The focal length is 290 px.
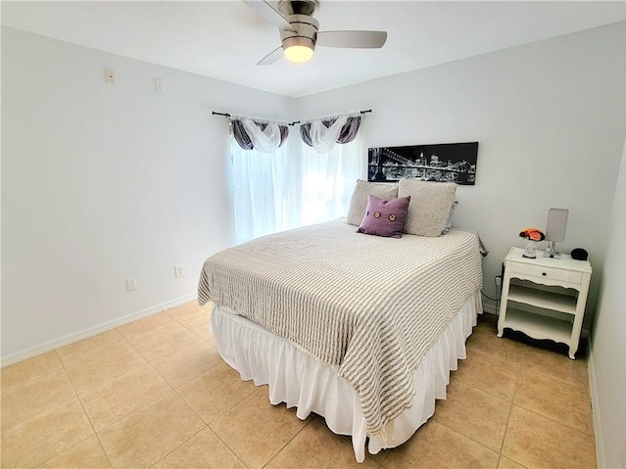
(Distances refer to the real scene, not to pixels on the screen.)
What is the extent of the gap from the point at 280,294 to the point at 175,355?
124 cm

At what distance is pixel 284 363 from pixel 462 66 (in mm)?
2828

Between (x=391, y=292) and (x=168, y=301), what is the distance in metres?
2.47

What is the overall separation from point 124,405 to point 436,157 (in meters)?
3.11

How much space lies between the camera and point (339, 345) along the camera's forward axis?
4.34 feet

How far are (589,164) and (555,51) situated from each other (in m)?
0.87

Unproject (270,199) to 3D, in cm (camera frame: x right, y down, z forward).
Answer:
(-54, -45, 375)

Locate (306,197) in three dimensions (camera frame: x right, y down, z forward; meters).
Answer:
(-0.09, -0.51, 4.00)

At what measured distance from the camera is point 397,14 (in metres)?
1.83

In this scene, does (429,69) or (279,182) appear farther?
(279,182)

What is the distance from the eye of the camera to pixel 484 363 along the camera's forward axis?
206cm

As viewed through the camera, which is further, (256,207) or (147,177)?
(256,207)

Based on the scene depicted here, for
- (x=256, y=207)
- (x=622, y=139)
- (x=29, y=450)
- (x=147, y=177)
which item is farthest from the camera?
(x=256, y=207)

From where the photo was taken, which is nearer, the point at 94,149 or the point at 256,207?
the point at 94,149

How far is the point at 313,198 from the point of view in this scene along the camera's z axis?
388 cm

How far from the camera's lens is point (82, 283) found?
2.41 m

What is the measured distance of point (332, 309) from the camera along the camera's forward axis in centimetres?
134

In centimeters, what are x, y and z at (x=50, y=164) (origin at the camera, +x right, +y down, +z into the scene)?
(-194, -51, 216)

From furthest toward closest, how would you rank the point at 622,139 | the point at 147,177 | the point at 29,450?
the point at 147,177
the point at 622,139
the point at 29,450

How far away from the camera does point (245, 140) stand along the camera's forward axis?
3288mm

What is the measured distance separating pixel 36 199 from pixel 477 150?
11.6 ft

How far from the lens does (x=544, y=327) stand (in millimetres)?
2249

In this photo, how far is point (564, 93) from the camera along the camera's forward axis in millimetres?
2180
